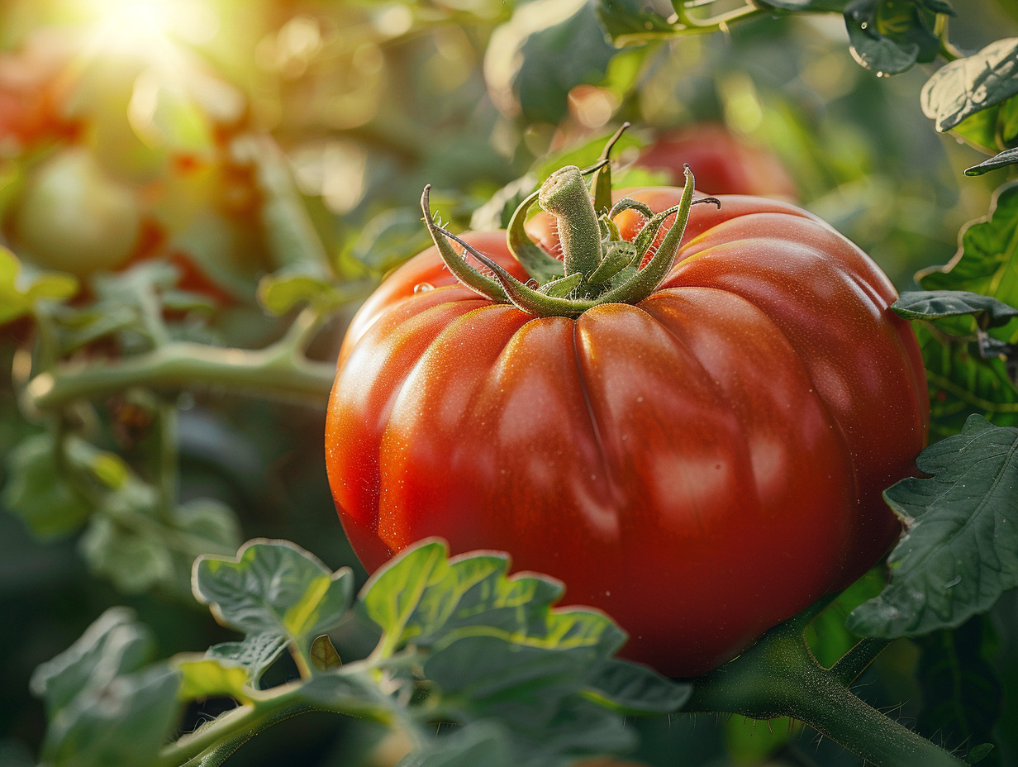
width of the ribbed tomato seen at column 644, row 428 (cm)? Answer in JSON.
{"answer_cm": 10.1}
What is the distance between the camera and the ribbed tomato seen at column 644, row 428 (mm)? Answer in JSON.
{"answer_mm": 207}
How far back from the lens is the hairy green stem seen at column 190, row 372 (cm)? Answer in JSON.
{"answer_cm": 34.4}
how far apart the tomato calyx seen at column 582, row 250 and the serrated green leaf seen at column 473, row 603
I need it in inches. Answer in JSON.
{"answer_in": 2.9}
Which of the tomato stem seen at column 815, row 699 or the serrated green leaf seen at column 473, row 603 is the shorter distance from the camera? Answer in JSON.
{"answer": "serrated green leaf"}
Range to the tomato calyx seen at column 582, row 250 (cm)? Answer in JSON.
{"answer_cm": 23.5}
